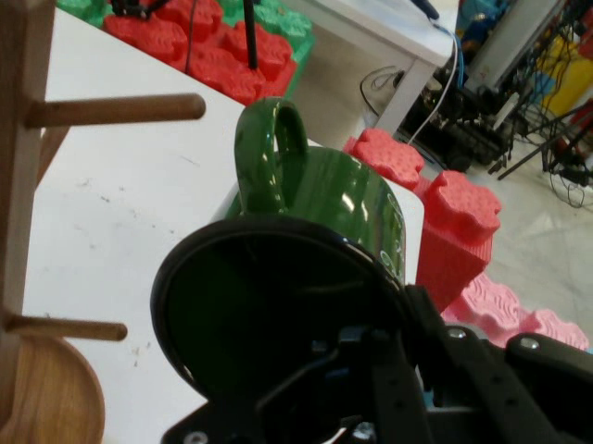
The peg at (115, 109) and pixel (533, 98) are 2.61 meters apart.
Pixel (467, 68) and pixel (498, 143) are 0.33 meters apart.
Pixel (564, 99) and pixel (132, 133) are 2.64 meters apart.
Pixel (9, 133) and pixel (489, 118) are 2.12 meters apart.
Out of pixel (132, 133) and the peg at (115, 109), closest to the camera is the peg at (115, 109).
Between pixel (467, 68) and pixel (564, 99), the one that comes first in depth is pixel (467, 68).
Looking through the camera, pixel (498, 143) is about 2.09 meters away.
